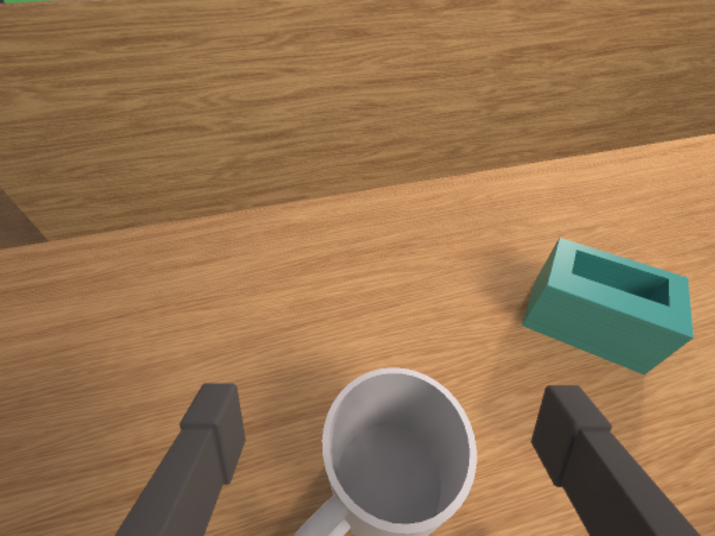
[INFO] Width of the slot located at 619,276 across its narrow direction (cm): 2.9
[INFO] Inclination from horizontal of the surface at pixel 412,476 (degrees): 0
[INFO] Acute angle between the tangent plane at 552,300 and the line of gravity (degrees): 0
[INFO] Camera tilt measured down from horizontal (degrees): 47
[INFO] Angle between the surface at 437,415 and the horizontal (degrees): 90
